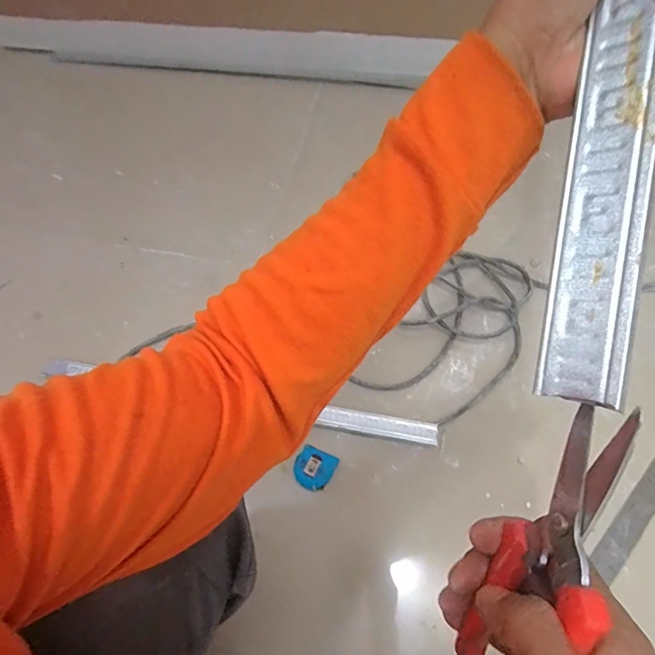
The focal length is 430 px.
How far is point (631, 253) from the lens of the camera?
0.589 ft

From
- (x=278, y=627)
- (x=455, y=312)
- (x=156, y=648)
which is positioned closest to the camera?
(x=156, y=648)

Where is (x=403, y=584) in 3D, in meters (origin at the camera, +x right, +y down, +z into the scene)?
(0.108, 0.367, 0.611)

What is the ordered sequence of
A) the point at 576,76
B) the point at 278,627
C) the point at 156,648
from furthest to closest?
the point at 278,627
the point at 156,648
the point at 576,76

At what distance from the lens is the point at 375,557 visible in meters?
0.63

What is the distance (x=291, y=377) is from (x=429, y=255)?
112 millimetres

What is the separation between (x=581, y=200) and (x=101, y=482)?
25.3 centimetres

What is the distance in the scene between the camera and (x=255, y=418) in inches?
10.11

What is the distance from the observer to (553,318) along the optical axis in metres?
0.20

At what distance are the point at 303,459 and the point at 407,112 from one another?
53.3cm

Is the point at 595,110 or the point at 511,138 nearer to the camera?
the point at 595,110

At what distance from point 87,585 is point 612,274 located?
283mm

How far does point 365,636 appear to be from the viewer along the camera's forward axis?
591 millimetres

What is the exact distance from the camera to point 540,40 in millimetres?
197

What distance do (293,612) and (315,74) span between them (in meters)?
1.17

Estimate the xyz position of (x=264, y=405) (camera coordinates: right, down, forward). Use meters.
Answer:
(-0.038, 0.048, 0.263)

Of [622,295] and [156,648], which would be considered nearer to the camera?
[622,295]

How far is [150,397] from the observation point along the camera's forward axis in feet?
0.72

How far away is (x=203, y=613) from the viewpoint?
0.29 metres

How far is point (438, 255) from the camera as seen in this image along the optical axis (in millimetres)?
256

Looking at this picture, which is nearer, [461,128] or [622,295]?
[622,295]

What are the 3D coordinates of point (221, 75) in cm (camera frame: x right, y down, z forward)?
(-26.8, -63.4, 107.9)

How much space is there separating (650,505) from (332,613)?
49.1 cm
